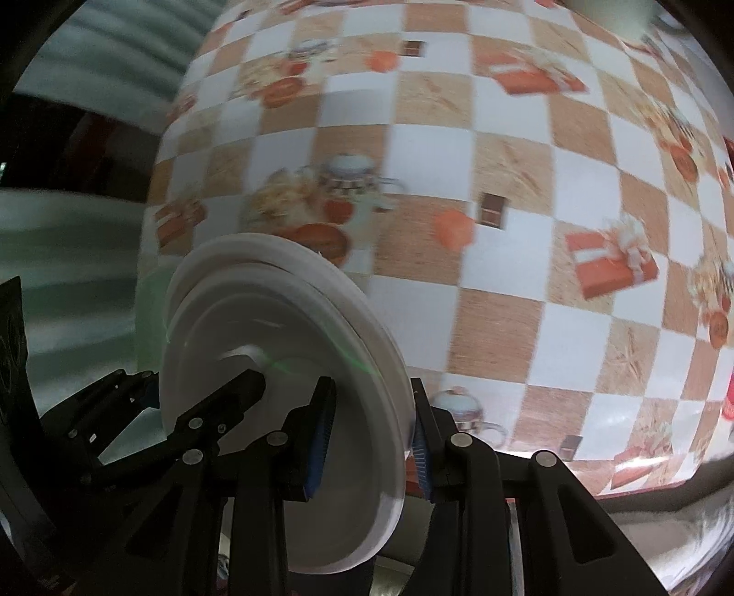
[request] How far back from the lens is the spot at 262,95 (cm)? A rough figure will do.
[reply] 22 cm
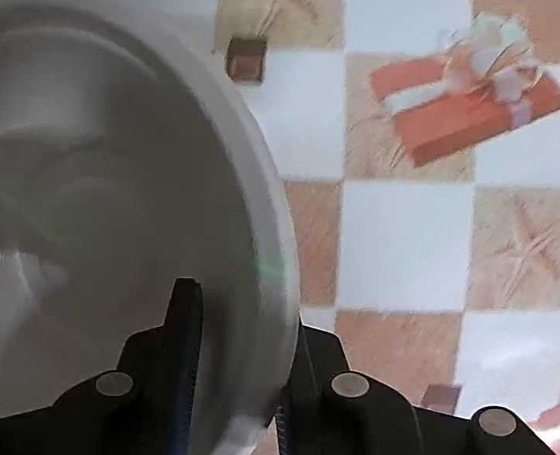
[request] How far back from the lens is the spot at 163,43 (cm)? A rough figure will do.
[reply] 9 cm
